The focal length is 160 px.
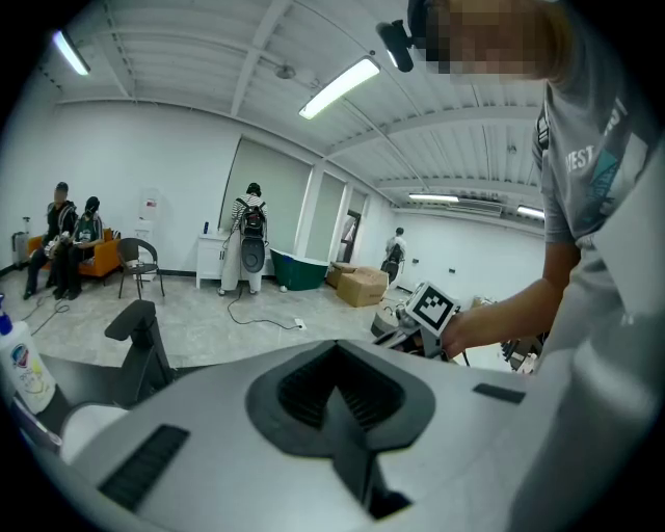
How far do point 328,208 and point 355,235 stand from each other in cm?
123.6

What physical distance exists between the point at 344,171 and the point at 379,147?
3.976 ft

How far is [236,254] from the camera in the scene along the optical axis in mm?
1876

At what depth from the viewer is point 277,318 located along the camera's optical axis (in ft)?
5.77

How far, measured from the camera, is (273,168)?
2.52m

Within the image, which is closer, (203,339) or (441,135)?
(203,339)

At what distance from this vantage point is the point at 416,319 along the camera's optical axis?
216 millimetres

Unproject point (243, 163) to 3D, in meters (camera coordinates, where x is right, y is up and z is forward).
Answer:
(-1.530, 1.748, 2.200)

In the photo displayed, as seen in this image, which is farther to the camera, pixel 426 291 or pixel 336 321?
pixel 336 321

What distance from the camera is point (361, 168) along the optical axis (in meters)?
3.29

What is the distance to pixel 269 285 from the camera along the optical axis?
2619mm

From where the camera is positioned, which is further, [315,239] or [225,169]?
[315,239]

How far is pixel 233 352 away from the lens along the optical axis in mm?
1084

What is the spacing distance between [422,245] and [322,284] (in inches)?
122.52

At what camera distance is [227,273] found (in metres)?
1.86

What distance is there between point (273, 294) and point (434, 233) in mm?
4351

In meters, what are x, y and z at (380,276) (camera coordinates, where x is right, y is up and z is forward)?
(0.902, -0.218, 2.882)

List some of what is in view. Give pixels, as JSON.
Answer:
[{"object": "bottle", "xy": [24, 364]}]
